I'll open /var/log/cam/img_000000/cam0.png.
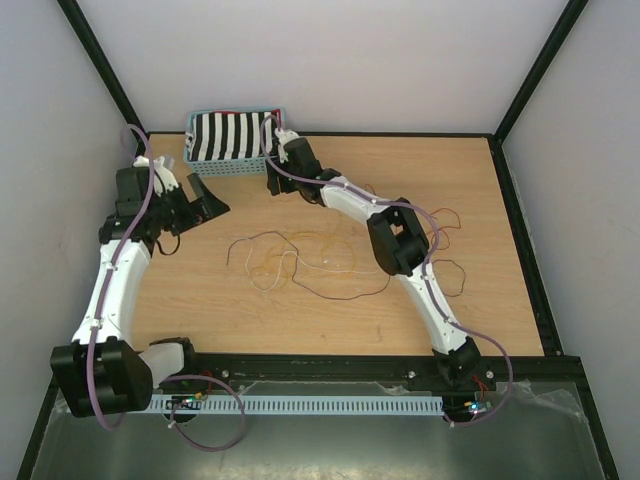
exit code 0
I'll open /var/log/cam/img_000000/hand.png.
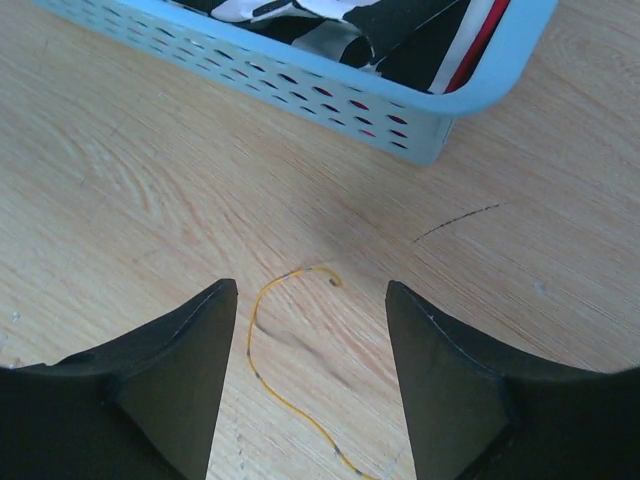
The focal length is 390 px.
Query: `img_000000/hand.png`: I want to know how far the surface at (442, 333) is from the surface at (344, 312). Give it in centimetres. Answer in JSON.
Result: {"result_cm": 9.7}
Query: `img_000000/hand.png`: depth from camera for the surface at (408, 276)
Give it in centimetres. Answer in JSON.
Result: {"result_cm": 18.2}
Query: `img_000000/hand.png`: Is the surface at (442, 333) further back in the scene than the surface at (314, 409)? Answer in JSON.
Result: {"result": false}
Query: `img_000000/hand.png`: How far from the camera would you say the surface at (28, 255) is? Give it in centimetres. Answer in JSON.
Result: {"result_cm": 23.1}
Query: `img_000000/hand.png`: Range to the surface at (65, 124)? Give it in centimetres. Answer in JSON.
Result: {"result_cm": 23.5}
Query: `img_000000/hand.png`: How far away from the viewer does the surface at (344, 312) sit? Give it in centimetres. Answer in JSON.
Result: {"result_cm": 18.7}
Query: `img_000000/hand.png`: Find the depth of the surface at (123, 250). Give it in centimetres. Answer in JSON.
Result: {"result_cm": 21.7}
